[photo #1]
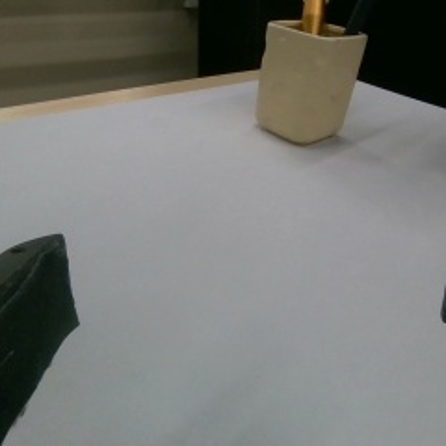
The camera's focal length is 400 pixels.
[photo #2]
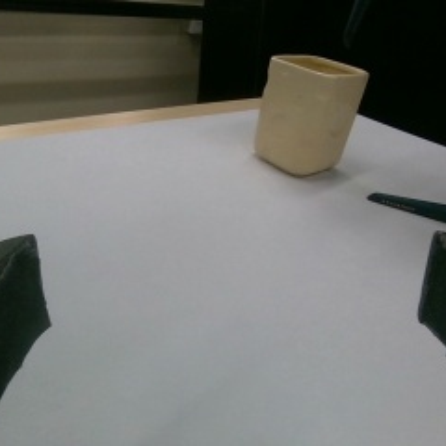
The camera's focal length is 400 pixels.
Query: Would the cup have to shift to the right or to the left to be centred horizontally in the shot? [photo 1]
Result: left
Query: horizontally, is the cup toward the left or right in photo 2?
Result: right
